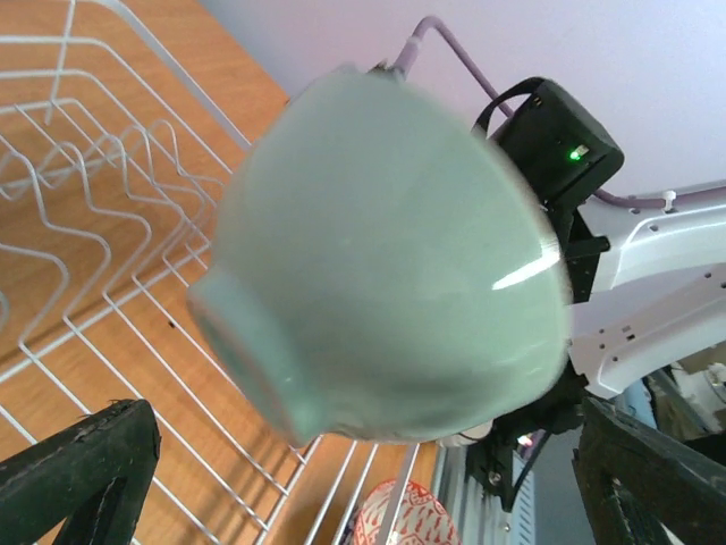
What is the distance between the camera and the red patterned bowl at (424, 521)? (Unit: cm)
35.4 centimeters
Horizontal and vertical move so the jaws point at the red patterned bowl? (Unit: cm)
right by 4.9 centimeters; down by 26.5 centimeters
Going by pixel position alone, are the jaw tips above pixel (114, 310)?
no
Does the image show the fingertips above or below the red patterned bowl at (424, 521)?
above
